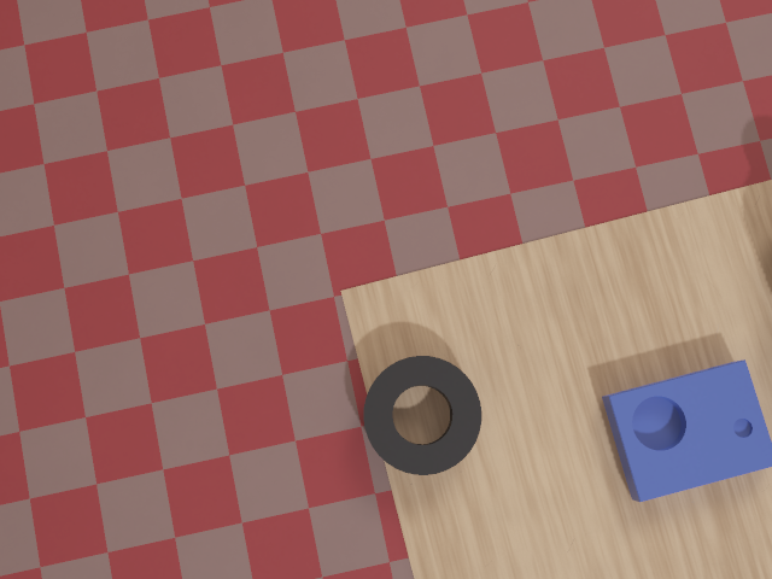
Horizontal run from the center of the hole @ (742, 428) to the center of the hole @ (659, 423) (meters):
0.04
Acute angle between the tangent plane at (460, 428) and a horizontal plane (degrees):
0
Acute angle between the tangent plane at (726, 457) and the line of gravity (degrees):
90
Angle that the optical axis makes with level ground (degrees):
82
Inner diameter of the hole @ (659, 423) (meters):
0.03
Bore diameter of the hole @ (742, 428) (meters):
0.01
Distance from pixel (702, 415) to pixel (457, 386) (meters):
0.13
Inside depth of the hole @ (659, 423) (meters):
0.01
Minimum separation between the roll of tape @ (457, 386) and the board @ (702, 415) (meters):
0.07
